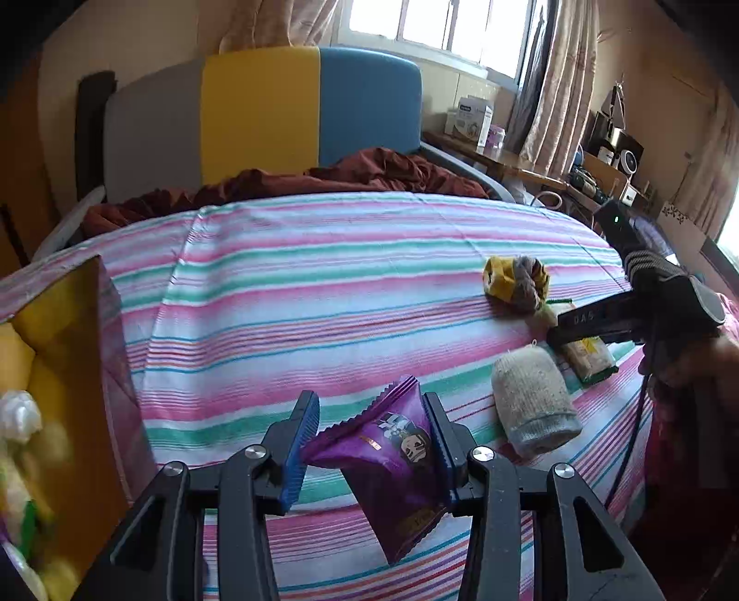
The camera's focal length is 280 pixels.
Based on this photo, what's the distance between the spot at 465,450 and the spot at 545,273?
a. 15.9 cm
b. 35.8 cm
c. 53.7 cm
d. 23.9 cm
d
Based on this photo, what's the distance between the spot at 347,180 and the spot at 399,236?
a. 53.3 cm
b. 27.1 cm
b
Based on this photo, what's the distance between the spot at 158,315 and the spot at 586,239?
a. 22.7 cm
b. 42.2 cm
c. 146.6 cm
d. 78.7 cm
d
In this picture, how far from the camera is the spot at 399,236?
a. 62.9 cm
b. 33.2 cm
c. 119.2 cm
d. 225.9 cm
b
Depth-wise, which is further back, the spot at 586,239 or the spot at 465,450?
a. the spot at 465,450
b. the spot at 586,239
b
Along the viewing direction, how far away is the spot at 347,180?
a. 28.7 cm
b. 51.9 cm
b
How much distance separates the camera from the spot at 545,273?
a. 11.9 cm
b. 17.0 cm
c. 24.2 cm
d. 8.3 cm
c
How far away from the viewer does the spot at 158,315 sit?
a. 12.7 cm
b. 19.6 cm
b
